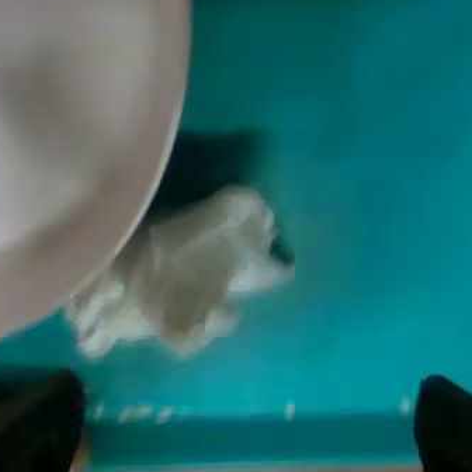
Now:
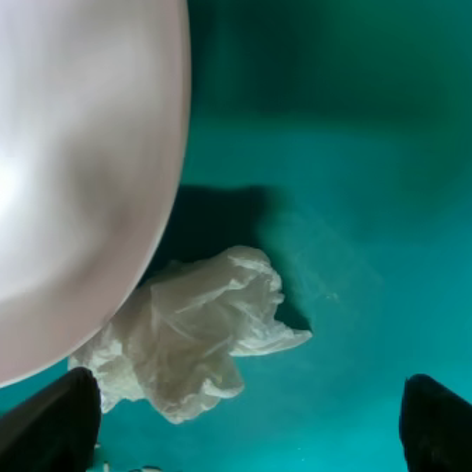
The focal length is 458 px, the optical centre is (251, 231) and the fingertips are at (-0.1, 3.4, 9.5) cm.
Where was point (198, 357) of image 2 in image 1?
[200, 291]
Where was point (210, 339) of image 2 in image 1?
[209, 274]
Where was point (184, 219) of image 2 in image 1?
[177, 163]
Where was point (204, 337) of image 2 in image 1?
[204, 273]
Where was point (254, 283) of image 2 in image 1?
[250, 220]
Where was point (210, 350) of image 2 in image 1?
[210, 284]
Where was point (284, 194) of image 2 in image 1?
[272, 138]
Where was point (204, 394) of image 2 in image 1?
[208, 324]
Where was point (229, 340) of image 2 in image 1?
[227, 274]
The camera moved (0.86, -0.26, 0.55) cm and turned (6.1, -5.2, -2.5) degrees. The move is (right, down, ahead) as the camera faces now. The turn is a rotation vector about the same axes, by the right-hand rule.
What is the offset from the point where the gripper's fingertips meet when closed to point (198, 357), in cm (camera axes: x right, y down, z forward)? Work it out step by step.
Match in image 1: (200, 291)
Lens distortion: small
Corrected for the turn = (200, 291) rotated by (-6.1, 5.2, 2.5) degrees = (238, 340)
Disparity in x = 238 - 198 = 40 px
Pixels from centre = 238 - 251 = -13 px
Depth = (focal length * move right - pixels from centre * move ahead) / disparity = (458 * 0.86 - (-13) * 0.55) / 40 = (393.88 - (-7.15)) / 40 = 401.03 / 40 = 10.0 cm
Right of the camera = (x - centre x) * depth / focal length = (198 - 251) * 10.0 / 458 = -1.2 cm
Down from the camera = (y - centre y) * depth / focal length = (357 - 231) * 10.0 / 458 = 2.8 cm
From the fingertips = (right, down, depth) - fingertips = (-1.2, 2.8, 10.0) - (-0.1, 3.4, 9.5) = (-1.1, -0.6, 0.5) cm
Between the fingers? maybe
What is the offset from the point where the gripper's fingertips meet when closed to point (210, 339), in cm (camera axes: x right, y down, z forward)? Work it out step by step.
Match in image 1: (209, 274)
Lens distortion: small
Corrected for the turn = (209, 274) rotated by (-6.1, 5.2, 2.5) degrees = (247, 323)
Disparity in x = 247 - 210 = 37 px
Pixels from centre = 247 - 251 = -4 px
Depth = (focal length * move right - pixels from centre * move ahead) / disparity = (458 * 0.86 - (-4) * 0.55) / 37 = (393.88 - (-2.2)) / 37 = 396.08 / 37 = 10.7 cm
Right of the camera = (x - centre x) * depth / focal length = (210 - 251) * 10.7 / 458 = -1.0 cm
Down from the camera = (y - centre y) * depth / focal length = (339 - 231) * 10.7 / 458 = 2.5 cm
From the fingertips = (right, down, depth) - fingertips = (-1.0, 2.5, 10.7) - (-0.1, 3.4, 9.5) = (-0.9, -0.9, 1.2) cm
Between the fingers? maybe
